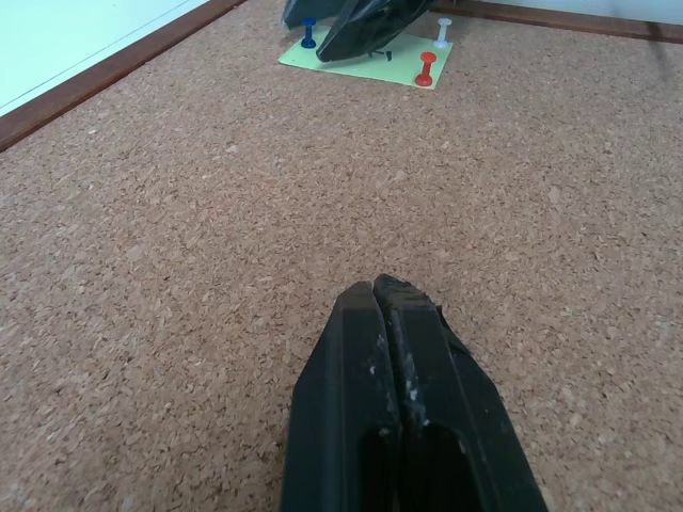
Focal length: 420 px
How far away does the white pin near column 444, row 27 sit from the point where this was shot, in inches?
roughly 8 in
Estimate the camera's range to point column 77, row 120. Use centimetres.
roughly 17 cm
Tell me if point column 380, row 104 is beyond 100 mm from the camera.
yes
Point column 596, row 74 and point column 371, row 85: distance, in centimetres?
roughly 10 cm
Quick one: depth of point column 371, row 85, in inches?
roughly 7 in
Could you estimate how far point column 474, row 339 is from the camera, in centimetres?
roughly 10 cm
